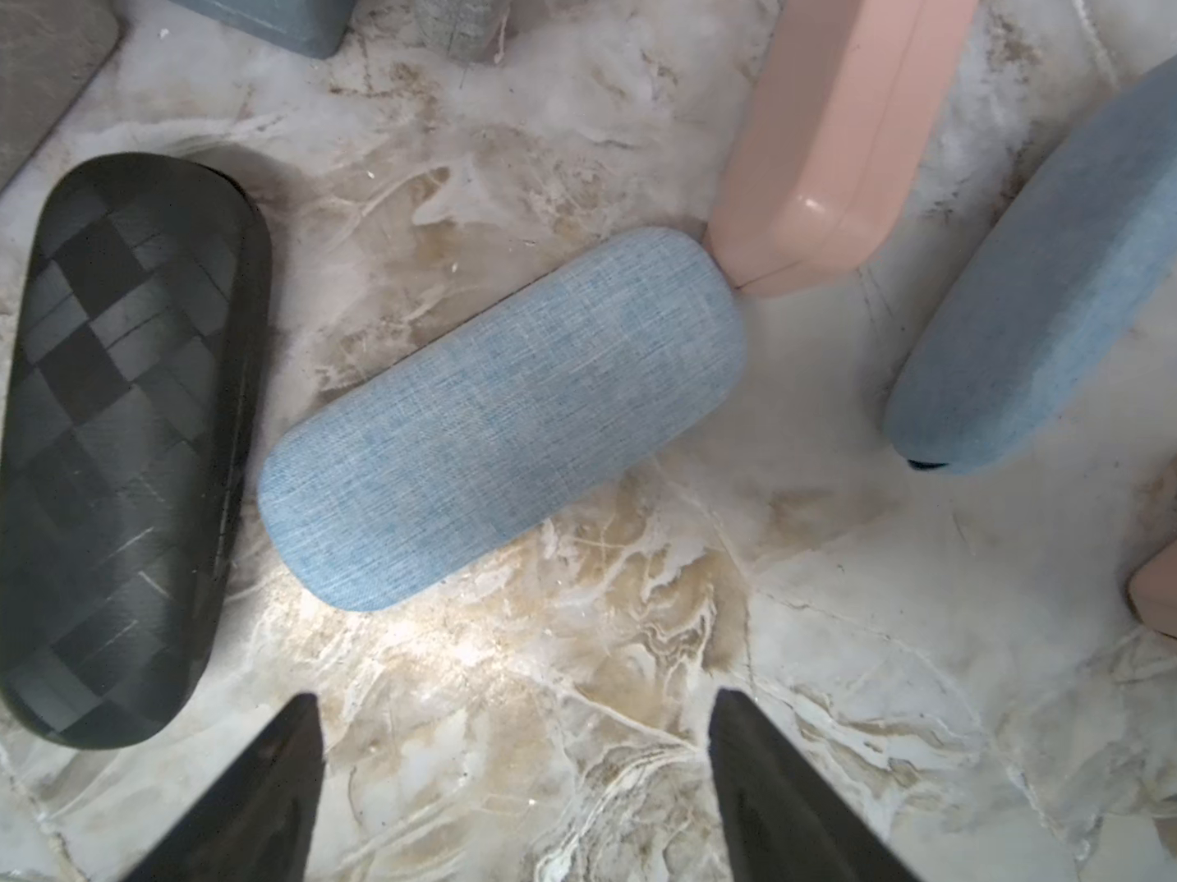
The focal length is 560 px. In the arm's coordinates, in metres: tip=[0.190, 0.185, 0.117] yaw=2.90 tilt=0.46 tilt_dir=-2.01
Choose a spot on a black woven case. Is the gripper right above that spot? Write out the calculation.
Black woven case: pixel (129, 447)
Spot straight below the gripper: (495, 555)
Error right in the picture ≈ -0.101 m
Error up in the picture ≈ 0.040 m
Picture right, in the arm's axes = (cos(yaw), sin(yaw)) = (cos(2.90), sin(2.90)) = (-0.971, 0.239)
Picture up, in the arm's axes = (-sin(yaw), cos(yaw)) = (-0.239, -0.971)
Move = error right × picture right + error up × picture up = -0.101 × (-0.971, 0.239) + 0.040 × (-0.239, -0.971) = (0.089, -0.063) m
Goal = tip + move = (0.190, 0.185) + (0.089, -0.063) = (0.279, 0.122) m
Distance to move = √(0.089² + (-0.063)²) = 0.109 m
Lined up (within 0.02 m)? 0.109 ≥ 0.02, so no
